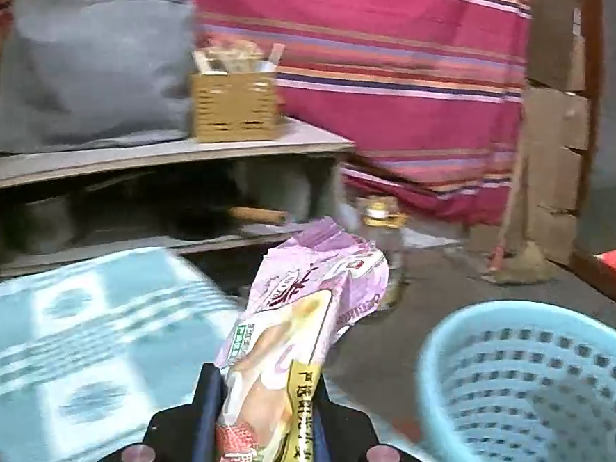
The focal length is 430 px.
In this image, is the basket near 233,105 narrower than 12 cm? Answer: no
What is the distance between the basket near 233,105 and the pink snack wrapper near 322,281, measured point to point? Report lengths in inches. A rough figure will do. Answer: 28 in
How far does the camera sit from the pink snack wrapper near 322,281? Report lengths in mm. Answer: 129 mm
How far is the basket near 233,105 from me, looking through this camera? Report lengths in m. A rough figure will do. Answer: 0.76 m
